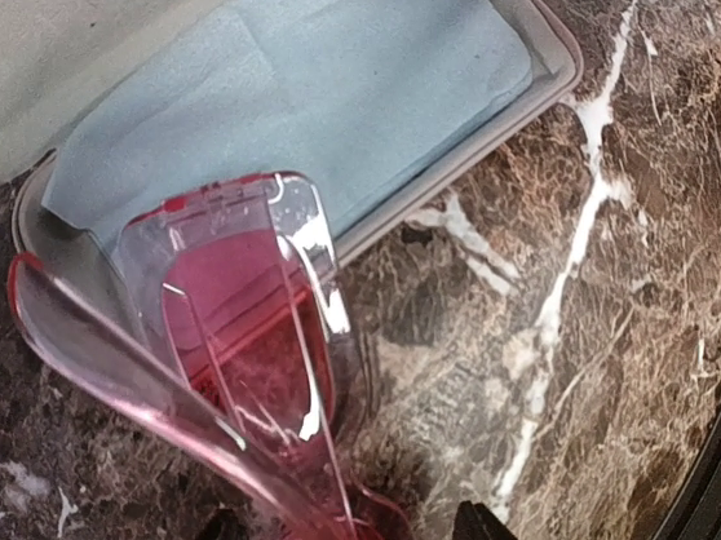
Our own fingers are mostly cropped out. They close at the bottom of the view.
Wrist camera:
<question>How far off are the gripper fingertips from the light blue cloth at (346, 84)?
Options: 0.193 m | 0.112 m</question>
<answer>0.112 m</answer>
